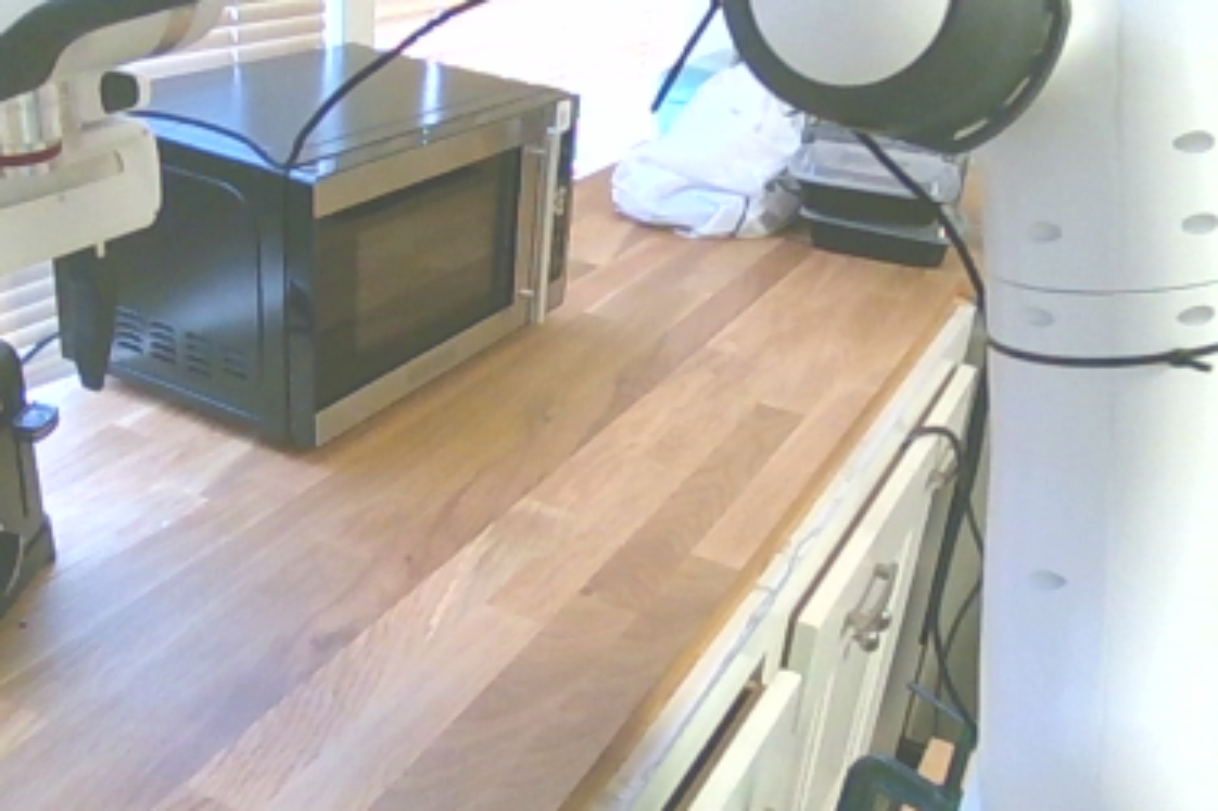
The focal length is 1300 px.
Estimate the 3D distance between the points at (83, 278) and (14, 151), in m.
0.108
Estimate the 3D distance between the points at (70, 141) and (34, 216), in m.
0.047
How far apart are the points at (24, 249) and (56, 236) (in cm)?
2.3
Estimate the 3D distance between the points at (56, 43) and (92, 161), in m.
0.223
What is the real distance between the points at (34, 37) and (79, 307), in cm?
29.0
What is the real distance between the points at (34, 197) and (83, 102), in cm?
6.2
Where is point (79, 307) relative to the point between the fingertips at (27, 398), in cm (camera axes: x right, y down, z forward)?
2.9, -5.7, 0.8
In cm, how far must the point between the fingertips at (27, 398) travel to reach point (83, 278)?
8.2
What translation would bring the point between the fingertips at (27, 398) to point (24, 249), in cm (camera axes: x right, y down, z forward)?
2.5, -8.5, -5.8
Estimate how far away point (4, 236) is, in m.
0.722
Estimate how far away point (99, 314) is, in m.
0.811
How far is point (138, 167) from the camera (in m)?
0.794
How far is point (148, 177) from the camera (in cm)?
80.2
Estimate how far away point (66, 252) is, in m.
0.789
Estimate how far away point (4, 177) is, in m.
0.715
